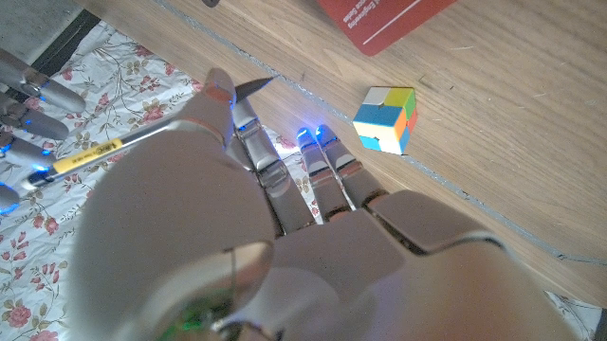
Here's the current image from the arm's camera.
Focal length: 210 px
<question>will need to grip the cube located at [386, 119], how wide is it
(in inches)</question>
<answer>Just about 2.6 inches.</answer>
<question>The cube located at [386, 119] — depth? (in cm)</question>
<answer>About 22.3 centimeters from the camera.</answer>
